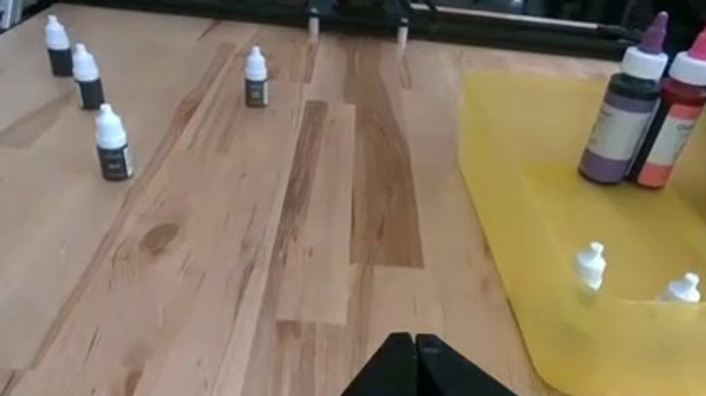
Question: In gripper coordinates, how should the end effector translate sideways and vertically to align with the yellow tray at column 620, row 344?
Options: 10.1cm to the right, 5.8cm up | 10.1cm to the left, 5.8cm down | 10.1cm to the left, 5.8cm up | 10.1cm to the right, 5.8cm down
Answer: 10.1cm to the right, 5.8cm down

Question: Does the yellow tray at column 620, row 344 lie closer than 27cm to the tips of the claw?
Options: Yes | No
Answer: Yes

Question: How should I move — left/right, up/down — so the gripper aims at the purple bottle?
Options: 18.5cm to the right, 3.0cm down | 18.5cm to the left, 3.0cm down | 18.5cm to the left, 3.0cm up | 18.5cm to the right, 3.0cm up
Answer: 18.5cm to the right, 3.0cm up

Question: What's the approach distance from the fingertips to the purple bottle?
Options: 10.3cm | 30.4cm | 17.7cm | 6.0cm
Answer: 30.4cm

